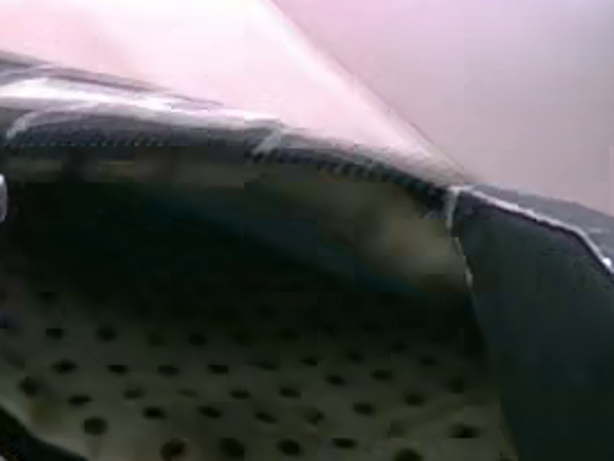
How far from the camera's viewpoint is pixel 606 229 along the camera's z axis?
0.082m

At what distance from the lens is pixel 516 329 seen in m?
0.094

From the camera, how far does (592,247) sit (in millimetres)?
80

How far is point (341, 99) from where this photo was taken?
29.3 centimetres

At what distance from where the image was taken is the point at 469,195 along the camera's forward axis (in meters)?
0.103

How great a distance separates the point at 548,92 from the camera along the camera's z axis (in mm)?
312

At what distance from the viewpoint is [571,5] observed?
341mm

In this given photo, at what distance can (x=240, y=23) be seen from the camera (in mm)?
305

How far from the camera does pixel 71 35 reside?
28.8cm
